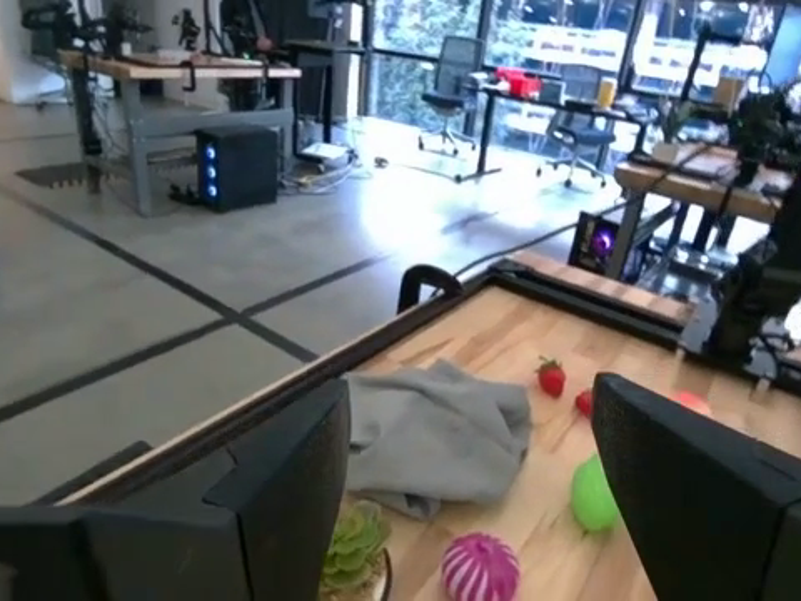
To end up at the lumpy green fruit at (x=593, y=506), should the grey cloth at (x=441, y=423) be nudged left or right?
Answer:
Right
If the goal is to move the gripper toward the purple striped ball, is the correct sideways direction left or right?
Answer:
Right
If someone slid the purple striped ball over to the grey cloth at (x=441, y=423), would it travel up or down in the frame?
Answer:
Up
